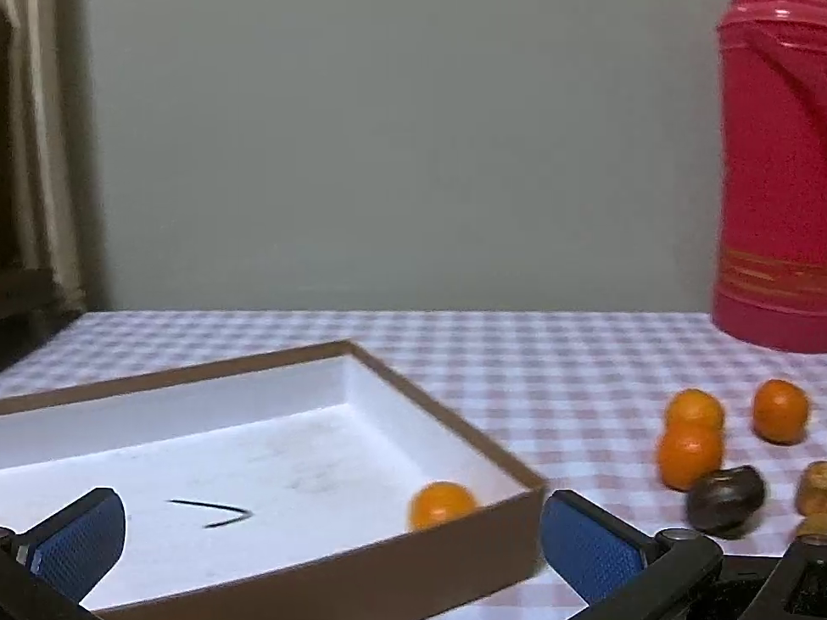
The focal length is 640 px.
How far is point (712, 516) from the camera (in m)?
0.246
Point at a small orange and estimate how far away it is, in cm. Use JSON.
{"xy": [780, 404], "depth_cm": 31.3}
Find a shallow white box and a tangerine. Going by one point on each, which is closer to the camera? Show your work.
Shallow white box: at (314, 438), depth ≈ 38.3 cm
Tangerine: at (441, 499), depth ≈ 26.0 cm
Depths: 26.0 < 38.3
Answer: tangerine
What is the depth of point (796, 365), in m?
0.429
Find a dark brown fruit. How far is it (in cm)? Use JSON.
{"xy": [723, 499], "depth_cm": 24.3}
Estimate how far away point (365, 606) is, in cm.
21.8
